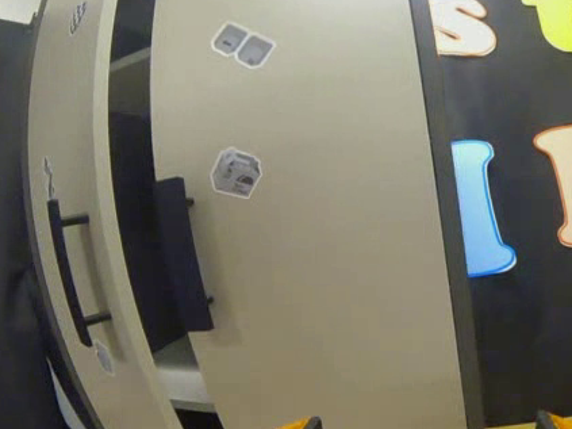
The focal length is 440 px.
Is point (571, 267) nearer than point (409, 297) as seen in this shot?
No

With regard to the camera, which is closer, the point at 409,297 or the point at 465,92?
the point at 409,297

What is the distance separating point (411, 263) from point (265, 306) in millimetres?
131

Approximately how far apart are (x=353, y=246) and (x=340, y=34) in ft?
0.660

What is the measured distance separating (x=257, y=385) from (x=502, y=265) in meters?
0.578

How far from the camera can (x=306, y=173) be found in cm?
34.4

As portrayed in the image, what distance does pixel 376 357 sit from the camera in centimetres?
34.5

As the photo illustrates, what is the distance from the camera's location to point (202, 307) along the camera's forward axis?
0.346 meters

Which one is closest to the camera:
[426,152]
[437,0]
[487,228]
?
[426,152]

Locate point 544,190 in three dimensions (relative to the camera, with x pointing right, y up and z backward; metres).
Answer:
(0.535, 0.066, -0.779)

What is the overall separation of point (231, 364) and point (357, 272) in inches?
6.11

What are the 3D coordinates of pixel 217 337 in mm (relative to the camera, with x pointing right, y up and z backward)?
(-68, -123, -375)

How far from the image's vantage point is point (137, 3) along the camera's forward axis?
57.1 cm

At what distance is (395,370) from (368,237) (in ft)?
0.445

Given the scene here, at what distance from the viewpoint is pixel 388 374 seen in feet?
1.129

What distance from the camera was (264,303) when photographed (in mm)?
362

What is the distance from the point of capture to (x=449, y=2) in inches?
35.53

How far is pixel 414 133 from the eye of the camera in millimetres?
322

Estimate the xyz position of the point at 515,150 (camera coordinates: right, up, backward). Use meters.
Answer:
(0.477, 0.162, -0.804)

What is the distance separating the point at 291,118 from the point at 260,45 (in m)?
0.082

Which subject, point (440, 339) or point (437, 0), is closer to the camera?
point (440, 339)

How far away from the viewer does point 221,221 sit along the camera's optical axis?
36.2 centimetres

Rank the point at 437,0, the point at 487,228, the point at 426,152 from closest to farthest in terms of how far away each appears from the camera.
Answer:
the point at 426,152
the point at 487,228
the point at 437,0
